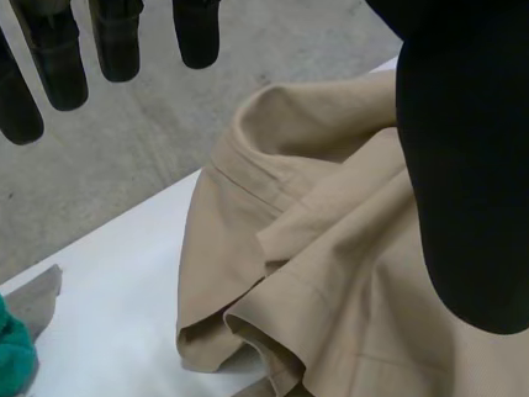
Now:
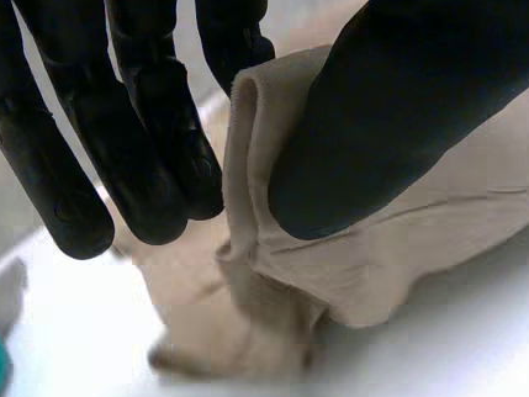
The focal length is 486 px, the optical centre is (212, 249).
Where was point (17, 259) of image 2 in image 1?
[56, 268]
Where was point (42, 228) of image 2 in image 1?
[81, 240]
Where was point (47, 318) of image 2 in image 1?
[75, 327]
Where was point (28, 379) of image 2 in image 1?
[52, 379]
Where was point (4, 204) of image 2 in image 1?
[50, 214]
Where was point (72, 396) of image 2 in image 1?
out of view
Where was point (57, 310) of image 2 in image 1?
[84, 320]
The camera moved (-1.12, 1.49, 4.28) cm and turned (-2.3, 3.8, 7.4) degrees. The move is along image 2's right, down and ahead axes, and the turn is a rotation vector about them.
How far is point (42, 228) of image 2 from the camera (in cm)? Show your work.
Match in image 1: (81, 240)
Lens distortion: small
With the camera's turn undone = (81, 240) rotated by (2.3, -3.8, -7.4) degrees = (44, 240)
Disparity in y = 240 − 228 = 12 px
Pixels from centre = 240 − 249 = -9 px
Depth = (focal length × move down − pixels from centre × move ahead) / disparity = (486 × 1.49 − (-9) × 4.28) / 12 = (724.14 − (-38.52)) / 12 = 762.66 / 12 = 63.6 cm
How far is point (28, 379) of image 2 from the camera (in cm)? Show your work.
Match in image 1: (52, 379)
Lens distortion: small
With the camera's turn undone = (52, 379) rotated by (2.3, -3.8, -7.4) degrees = (35, 383)
Disparity in x = 35 − 28 = 7 px, too small to triangulate
Depth ≈ 34.5 cm
